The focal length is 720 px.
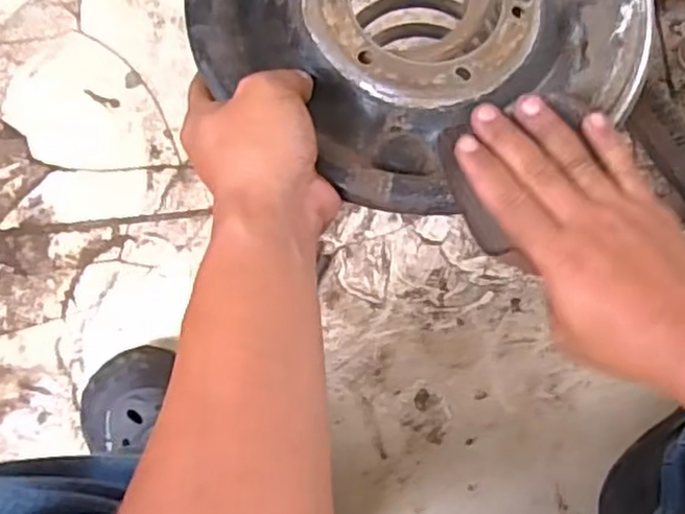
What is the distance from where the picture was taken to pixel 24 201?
2.458 feet

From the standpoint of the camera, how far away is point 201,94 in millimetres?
408

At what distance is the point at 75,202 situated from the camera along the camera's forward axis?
740 mm

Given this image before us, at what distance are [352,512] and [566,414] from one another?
0.22m

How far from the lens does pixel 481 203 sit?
1.202 feet

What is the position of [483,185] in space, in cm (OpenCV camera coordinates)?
(7.5, -3.8, 36.6)

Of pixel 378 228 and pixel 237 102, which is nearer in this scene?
pixel 237 102

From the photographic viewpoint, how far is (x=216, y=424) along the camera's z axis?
0.28 meters

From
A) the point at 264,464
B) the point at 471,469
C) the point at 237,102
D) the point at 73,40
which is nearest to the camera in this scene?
the point at 264,464

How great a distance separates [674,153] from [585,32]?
10.63 inches

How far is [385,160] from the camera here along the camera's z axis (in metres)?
0.41

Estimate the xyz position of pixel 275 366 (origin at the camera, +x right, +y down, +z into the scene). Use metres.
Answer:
(-0.026, 0.044, 0.304)

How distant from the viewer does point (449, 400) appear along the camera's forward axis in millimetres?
678

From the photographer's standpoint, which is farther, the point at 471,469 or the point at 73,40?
the point at 73,40

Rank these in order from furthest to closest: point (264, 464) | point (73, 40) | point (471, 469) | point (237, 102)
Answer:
point (73, 40), point (471, 469), point (237, 102), point (264, 464)

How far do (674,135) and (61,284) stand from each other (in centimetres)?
60.2

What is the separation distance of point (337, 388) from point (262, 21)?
364mm

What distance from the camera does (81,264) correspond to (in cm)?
73.4

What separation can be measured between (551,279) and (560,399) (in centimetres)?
35.4

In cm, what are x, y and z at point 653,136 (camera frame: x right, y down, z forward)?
(30.2, -11.7, 65.5)

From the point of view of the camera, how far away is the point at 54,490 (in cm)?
31.6

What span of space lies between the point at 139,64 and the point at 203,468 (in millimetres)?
577

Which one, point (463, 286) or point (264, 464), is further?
point (463, 286)
